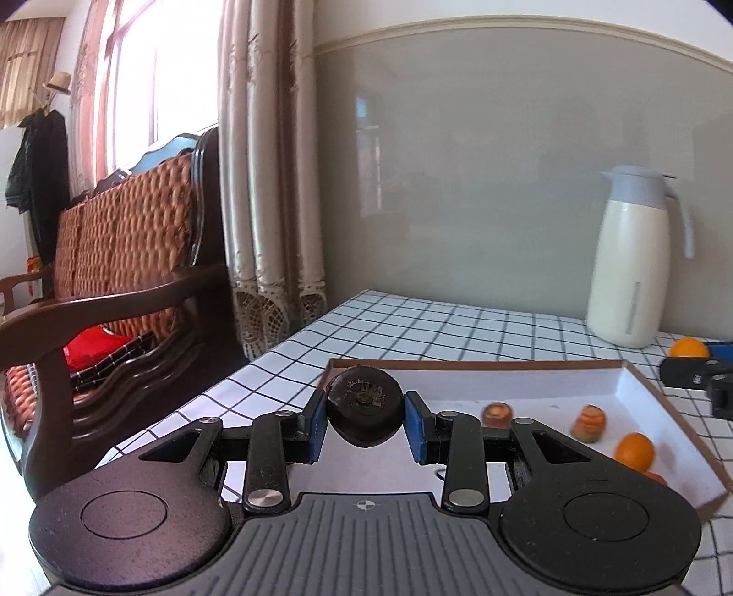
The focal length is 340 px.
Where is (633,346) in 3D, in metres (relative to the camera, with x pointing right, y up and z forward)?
(0.406, -0.046, 0.404)

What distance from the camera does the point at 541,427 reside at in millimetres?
88

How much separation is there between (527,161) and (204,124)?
967 millimetres

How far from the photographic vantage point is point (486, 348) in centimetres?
44.9

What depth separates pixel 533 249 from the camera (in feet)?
1.778

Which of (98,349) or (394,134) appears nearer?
(394,134)

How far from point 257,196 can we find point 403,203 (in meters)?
0.274

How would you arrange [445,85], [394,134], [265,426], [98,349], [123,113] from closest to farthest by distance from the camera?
[265,426], [445,85], [394,134], [98,349], [123,113]

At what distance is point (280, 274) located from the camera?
0.648m

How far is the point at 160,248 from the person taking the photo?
722 mm

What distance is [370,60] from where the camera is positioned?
1.801 ft

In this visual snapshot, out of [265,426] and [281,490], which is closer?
[281,490]

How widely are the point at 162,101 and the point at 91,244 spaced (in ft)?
2.075

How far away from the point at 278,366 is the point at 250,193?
0.364 metres

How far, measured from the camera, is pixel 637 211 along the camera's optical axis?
35.6cm

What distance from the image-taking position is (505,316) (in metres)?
0.547

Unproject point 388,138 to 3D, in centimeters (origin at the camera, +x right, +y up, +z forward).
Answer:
(4.1, 33.9, 59.4)

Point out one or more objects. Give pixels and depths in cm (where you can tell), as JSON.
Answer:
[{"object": "wooden chair", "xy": [115, 294]}, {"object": "desk", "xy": [412, 321], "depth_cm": 54.3}, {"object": "dark round fruit", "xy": [365, 411], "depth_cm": 13.7}]
